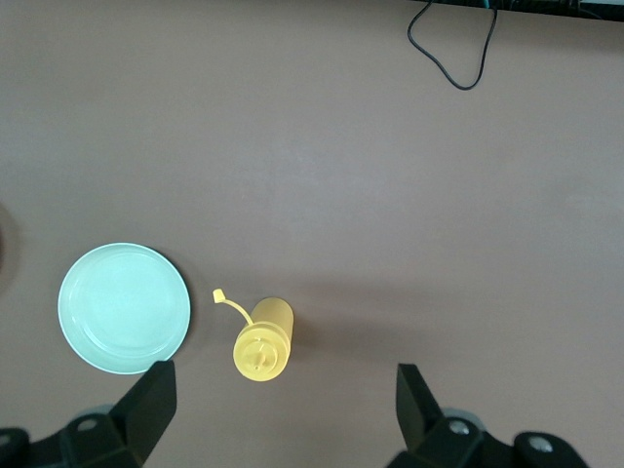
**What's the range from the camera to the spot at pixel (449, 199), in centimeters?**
around 57.3cm

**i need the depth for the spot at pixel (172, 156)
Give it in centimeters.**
around 57.4cm

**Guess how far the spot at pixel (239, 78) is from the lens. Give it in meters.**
around 0.568m

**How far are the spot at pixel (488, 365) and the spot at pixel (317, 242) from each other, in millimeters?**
around 328mm

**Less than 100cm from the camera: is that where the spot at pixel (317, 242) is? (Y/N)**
Y

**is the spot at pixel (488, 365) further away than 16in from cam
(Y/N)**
Y

